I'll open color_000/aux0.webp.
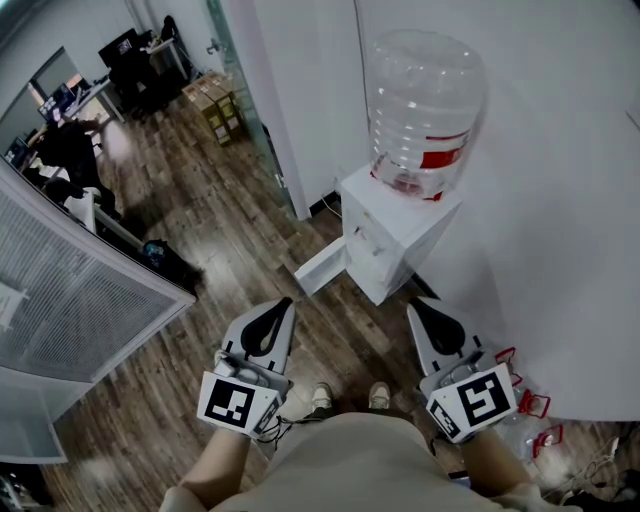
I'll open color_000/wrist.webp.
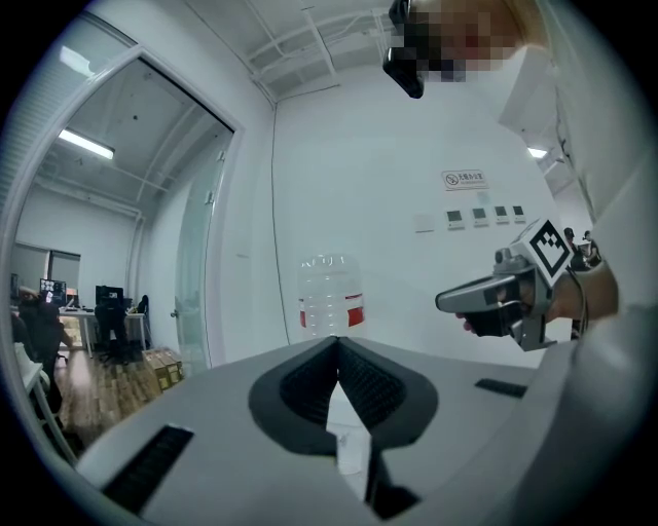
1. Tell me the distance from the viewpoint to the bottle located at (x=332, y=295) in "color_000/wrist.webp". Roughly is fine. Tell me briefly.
Looks like 49 centimeters.
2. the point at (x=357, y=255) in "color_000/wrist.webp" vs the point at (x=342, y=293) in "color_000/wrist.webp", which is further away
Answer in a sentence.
That would be the point at (x=357, y=255) in "color_000/wrist.webp".
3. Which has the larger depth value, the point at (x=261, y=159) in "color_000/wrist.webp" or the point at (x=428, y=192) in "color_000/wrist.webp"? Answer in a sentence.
The farther one is the point at (x=261, y=159) in "color_000/wrist.webp".
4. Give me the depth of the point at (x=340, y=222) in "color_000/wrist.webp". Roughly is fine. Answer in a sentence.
The camera is 77 centimeters from the point at (x=340, y=222) in "color_000/wrist.webp".
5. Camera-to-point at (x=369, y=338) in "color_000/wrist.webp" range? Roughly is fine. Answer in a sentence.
It's about 66 centimeters away.
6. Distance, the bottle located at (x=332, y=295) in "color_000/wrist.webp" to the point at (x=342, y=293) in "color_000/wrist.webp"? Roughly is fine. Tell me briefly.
3 centimeters or so.
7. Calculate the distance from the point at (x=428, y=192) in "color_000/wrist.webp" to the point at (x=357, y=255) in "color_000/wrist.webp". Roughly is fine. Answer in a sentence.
I get 47 centimeters.
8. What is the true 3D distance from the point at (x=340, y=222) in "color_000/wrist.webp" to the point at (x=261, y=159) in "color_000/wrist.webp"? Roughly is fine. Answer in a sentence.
It's about 90 centimeters.
